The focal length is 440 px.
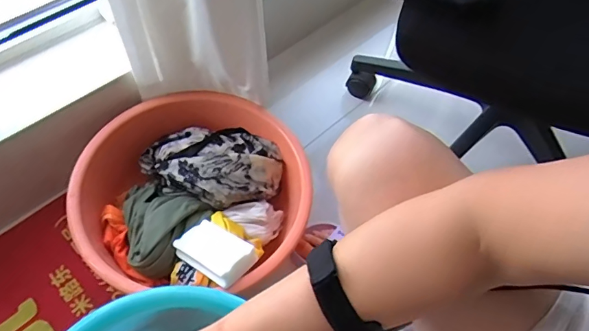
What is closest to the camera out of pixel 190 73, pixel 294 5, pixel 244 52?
pixel 244 52

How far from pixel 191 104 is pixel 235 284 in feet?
1.11

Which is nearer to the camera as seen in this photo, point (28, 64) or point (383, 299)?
point (383, 299)

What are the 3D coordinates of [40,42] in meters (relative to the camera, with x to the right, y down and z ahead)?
(-0.437, -0.212, 0.763)

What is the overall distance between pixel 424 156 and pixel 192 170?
443 millimetres

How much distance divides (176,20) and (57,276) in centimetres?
45.4

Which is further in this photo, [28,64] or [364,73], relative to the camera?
[364,73]

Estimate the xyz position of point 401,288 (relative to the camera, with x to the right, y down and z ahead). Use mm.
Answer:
(73, 84, 302)

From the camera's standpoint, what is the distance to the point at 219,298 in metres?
0.58

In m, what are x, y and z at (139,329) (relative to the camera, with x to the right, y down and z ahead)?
(-0.207, 0.219, 0.593)

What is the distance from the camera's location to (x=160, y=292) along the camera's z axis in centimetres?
57.7

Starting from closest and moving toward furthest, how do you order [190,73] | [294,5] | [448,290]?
[448,290], [190,73], [294,5]

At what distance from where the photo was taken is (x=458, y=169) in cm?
37.0

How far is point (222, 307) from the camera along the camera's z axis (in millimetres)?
585

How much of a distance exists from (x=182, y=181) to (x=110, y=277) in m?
0.18

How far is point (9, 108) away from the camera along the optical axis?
0.78 m

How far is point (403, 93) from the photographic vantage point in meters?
0.91

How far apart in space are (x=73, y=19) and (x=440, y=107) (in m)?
0.70

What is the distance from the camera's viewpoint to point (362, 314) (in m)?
0.31

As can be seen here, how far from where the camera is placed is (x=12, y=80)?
76.8cm

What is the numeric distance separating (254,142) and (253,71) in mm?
129

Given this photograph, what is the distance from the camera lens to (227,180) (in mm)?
717

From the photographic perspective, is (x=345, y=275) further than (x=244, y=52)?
No
